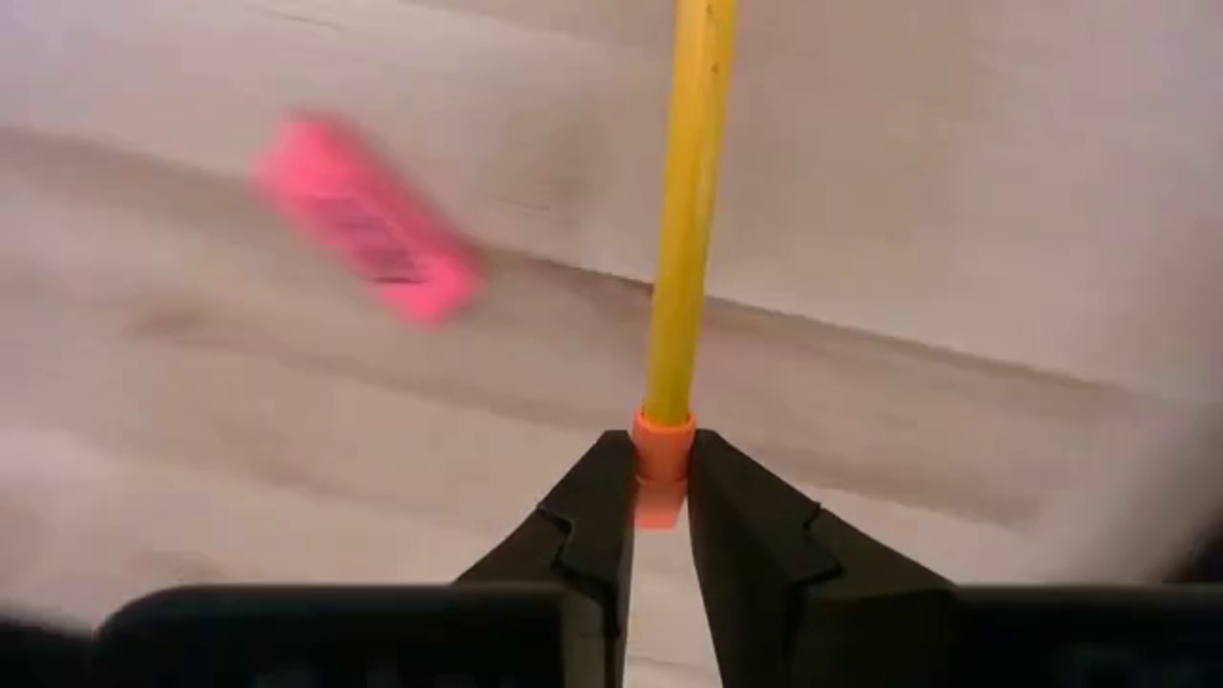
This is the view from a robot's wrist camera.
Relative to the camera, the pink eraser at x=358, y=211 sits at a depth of 133 millimetres.
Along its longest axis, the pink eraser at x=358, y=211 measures 51 millimetres.
